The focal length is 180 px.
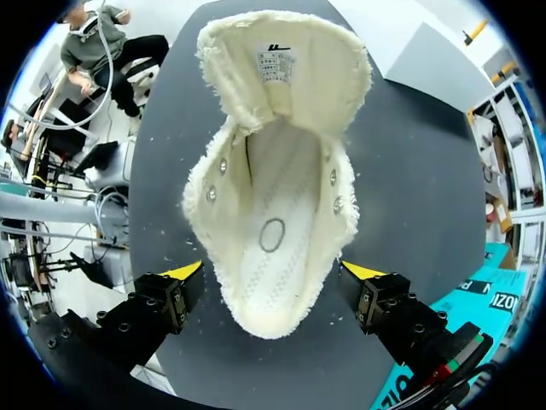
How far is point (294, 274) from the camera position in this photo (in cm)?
16.2

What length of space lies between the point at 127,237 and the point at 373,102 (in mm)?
1062

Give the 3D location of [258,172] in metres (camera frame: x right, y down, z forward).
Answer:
(-0.015, -0.029, 0.174)

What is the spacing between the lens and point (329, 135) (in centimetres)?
9.8

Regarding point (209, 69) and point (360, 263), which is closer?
point (209, 69)

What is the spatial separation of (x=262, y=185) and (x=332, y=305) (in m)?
0.151

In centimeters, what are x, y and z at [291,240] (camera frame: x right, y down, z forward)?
(1.6, 3.6, 16.7)

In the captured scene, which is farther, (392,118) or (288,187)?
(392,118)

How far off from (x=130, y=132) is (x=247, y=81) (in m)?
1.430

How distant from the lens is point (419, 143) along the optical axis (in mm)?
191

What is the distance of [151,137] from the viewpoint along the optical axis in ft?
0.620

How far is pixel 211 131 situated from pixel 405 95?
307 millimetres

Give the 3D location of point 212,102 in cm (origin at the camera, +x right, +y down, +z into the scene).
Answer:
(-7.7, -12.5, 19.3)

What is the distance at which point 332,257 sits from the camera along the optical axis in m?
0.095

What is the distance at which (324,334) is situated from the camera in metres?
0.166

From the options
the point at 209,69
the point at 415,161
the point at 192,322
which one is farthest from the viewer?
the point at 415,161

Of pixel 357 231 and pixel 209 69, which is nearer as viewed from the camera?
pixel 209 69

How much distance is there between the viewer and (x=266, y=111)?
0.107 meters

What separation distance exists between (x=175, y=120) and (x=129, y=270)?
2.821ft

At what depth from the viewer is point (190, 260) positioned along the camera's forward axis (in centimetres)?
17.4

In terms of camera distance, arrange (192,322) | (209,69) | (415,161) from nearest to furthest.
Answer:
(209,69), (192,322), (415,161)

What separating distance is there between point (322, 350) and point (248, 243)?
171 mm

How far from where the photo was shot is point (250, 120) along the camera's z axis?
0.093 meters
